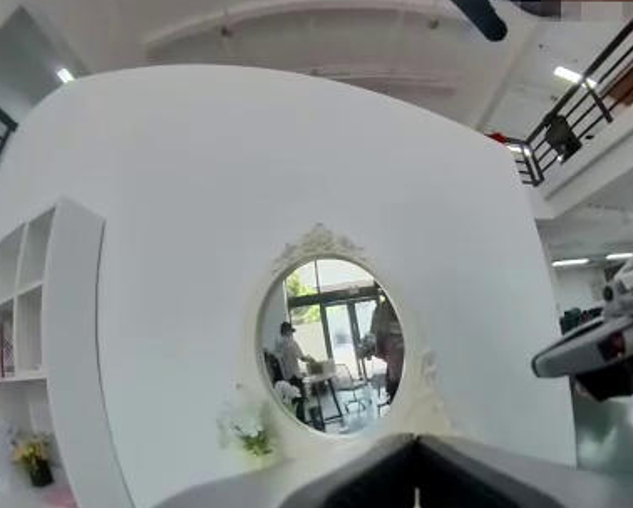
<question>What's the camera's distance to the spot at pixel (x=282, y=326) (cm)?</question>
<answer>approx. 78.0 cm</answer>
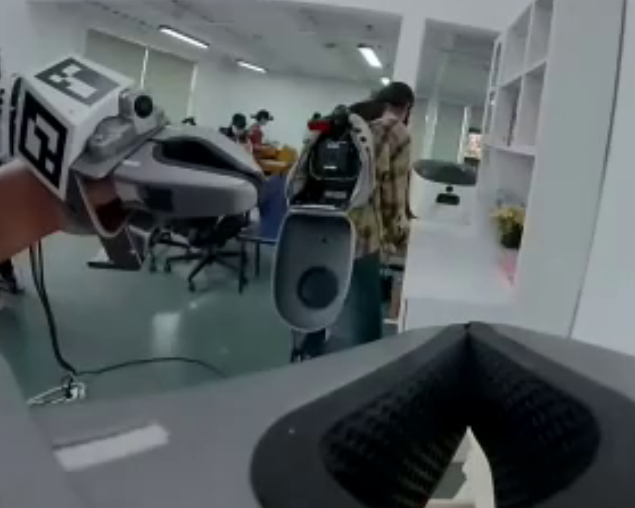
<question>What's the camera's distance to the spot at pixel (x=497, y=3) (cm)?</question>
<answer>approx. 211.6 cm</answer>
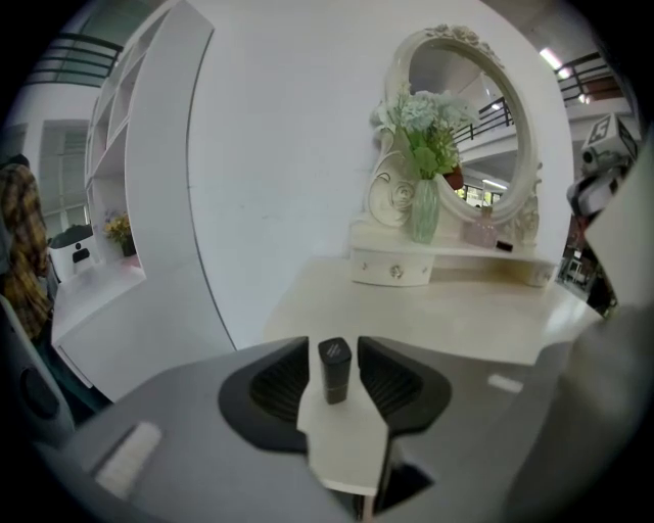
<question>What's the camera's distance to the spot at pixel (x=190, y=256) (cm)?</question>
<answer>approx. 46.3 cm</answer>
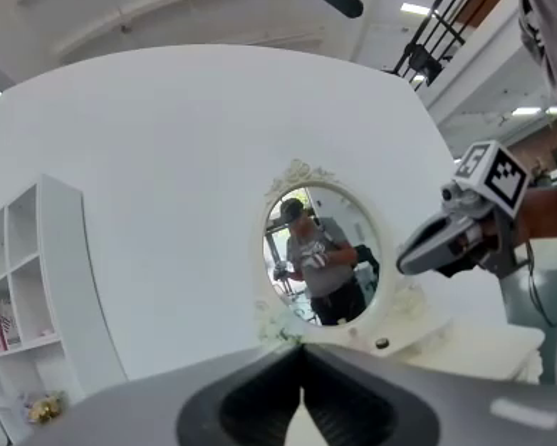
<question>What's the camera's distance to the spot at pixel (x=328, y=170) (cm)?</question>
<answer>approx. 82.5 cm</answer>
